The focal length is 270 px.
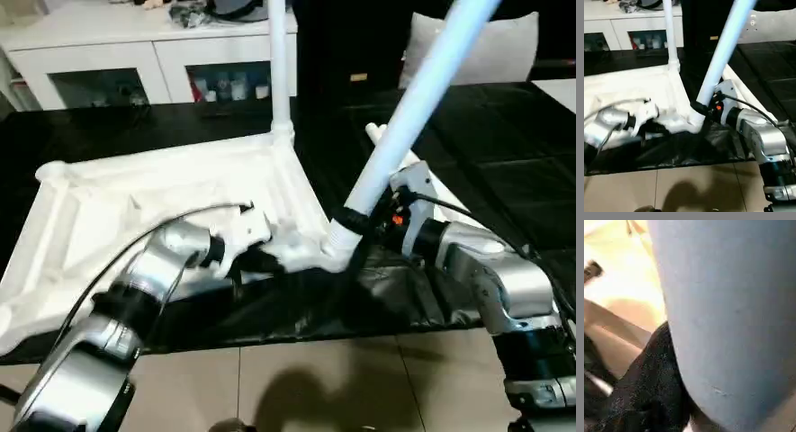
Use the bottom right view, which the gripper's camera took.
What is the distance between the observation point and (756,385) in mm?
64

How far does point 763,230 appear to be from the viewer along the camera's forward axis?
0.121 feet

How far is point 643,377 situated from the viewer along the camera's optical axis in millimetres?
81

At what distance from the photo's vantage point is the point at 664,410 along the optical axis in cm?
7.7

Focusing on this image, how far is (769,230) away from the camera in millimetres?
37

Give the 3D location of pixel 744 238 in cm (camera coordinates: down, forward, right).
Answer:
(-1.3, 3.9, 0.8)

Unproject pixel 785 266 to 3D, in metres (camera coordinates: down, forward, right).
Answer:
(-0.009, 0.040, 0.015)

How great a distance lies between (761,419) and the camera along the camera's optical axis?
75 millimetres

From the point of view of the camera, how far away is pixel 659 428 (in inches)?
2.96

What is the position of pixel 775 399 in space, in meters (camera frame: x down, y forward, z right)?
(0.019, 0.068, 0.022)

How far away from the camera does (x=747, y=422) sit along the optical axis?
0.254 feet

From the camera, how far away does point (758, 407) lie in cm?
7.1
